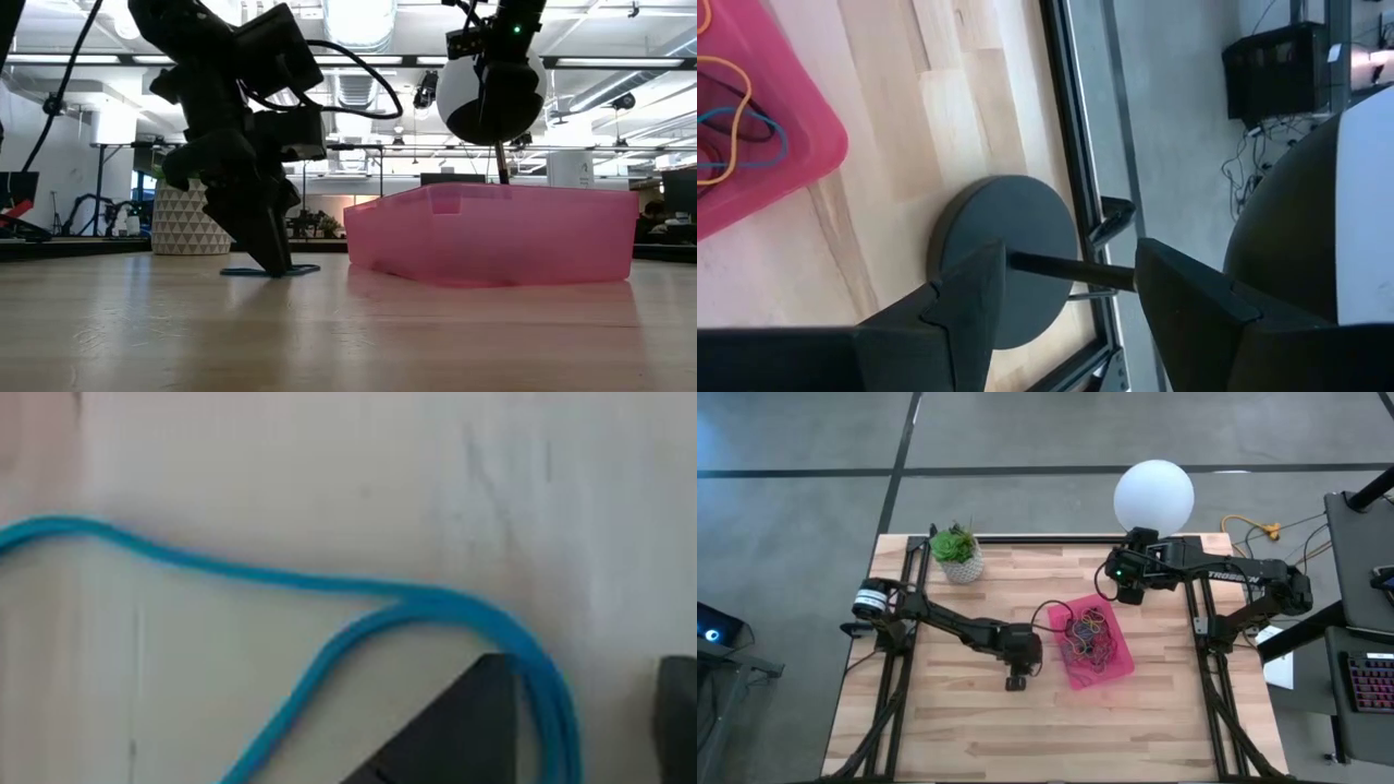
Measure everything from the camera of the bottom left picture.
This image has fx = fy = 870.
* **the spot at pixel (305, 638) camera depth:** 114 mm
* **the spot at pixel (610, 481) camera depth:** 107 mm
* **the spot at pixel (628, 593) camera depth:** 107 mm
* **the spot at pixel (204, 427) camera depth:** 115 mm
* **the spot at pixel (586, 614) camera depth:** 108 mm
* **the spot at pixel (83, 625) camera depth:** 118 mm
